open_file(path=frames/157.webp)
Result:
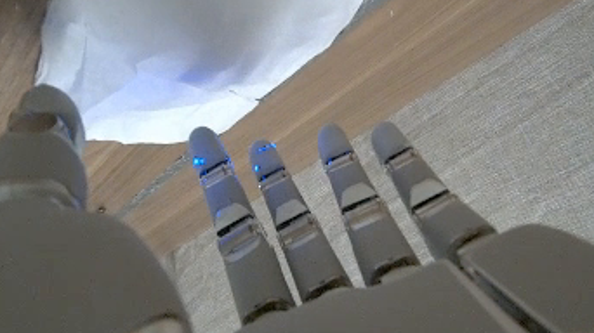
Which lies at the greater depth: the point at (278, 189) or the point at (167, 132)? point at (167, 132)
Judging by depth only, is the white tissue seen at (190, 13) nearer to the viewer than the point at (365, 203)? no
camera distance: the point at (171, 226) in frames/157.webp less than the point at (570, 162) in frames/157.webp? no
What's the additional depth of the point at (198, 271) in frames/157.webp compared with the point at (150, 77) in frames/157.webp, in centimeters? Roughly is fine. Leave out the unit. 53
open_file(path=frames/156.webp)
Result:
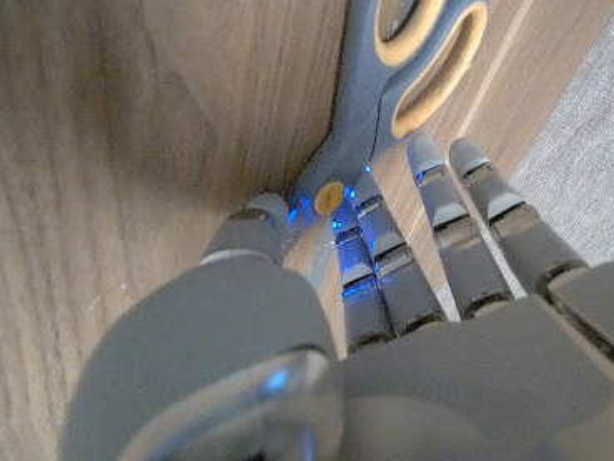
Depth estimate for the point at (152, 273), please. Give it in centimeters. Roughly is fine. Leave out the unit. 12
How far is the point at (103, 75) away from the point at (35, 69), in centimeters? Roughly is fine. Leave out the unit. 1
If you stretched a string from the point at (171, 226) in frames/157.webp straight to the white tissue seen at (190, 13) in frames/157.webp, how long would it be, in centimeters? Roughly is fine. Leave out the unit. 43
